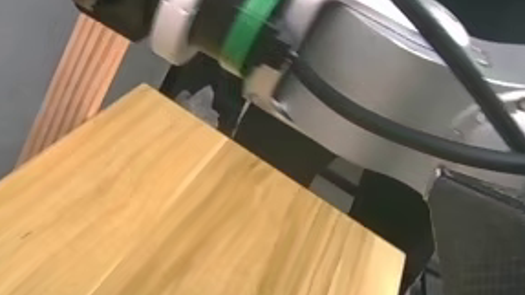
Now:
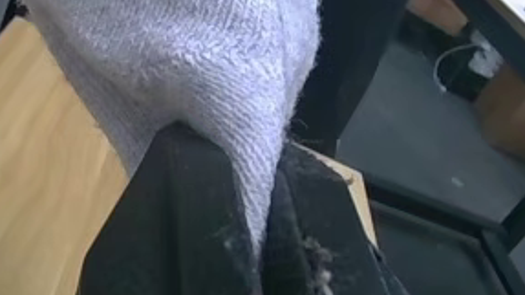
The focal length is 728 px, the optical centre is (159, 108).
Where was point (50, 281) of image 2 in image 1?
[112, 263]
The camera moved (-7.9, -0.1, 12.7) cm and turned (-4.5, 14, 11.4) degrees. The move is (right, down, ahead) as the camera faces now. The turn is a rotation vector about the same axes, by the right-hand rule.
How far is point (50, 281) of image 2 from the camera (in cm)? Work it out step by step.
Same point in image 1: (112, 263)
Lens distortion: small
Corrected for the turn = (112, 263) rotated by (4.5, -14, -11.4) degrees = (-43, 234)
Parallax in x = -43 − 50 = -93 px
Pixels from centre = -43 − 159 = -202 px
Depth = (focal length × move right − pixels from centre × move ahead) / parallax = (728 × (-7.9) − (-202) × 12.7) / (-93) = (-5751.2 − (-2565.4)) / (-93) = -3185.8 / (-93) = 34.3 cm
